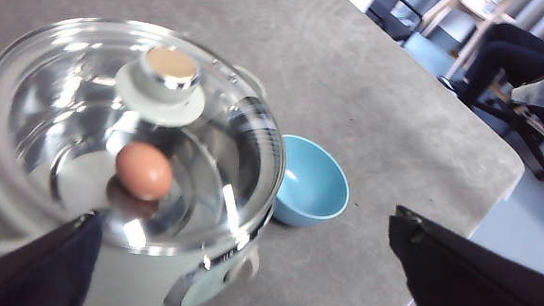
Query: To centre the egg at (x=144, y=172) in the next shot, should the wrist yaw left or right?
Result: Left.
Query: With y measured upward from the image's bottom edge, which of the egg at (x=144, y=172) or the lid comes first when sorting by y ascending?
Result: The egg.
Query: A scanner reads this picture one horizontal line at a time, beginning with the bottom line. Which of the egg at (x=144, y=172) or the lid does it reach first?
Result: The egg.
